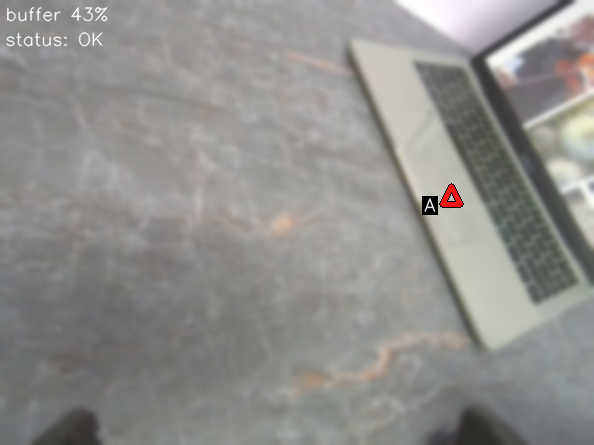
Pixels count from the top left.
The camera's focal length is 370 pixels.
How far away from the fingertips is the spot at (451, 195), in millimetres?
330

